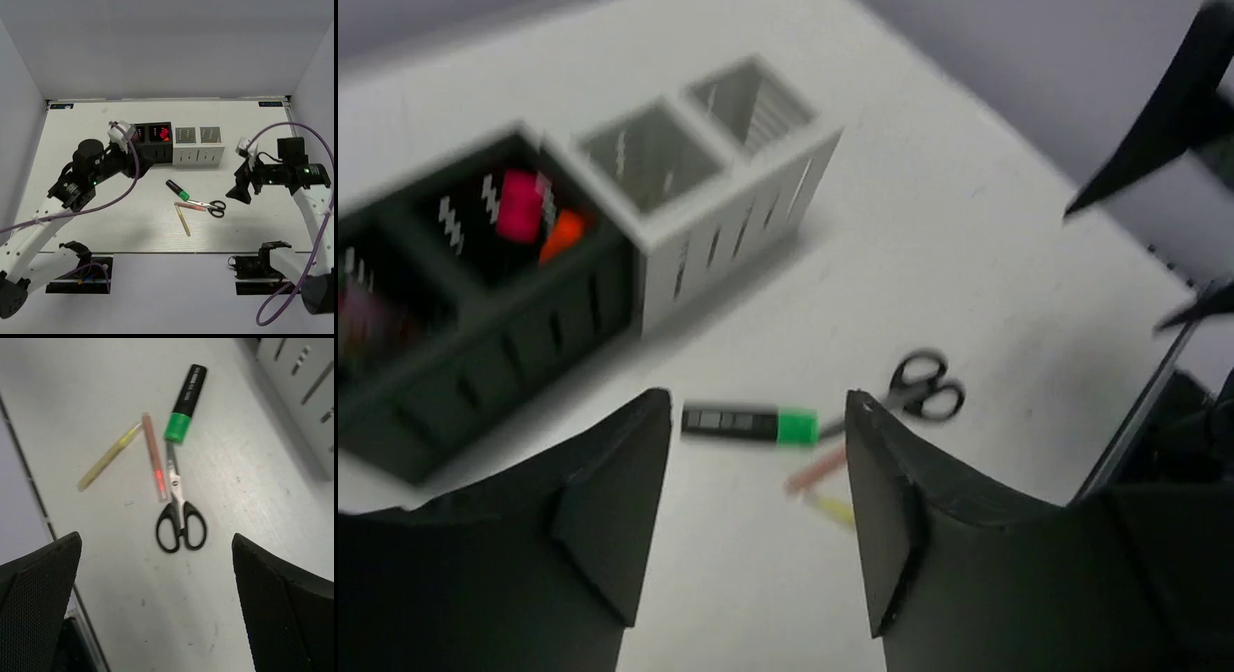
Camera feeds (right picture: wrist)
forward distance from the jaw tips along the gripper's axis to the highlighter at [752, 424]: 13.5 centimetres.
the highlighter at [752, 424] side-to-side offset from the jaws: 1.4 centimetres to the left.
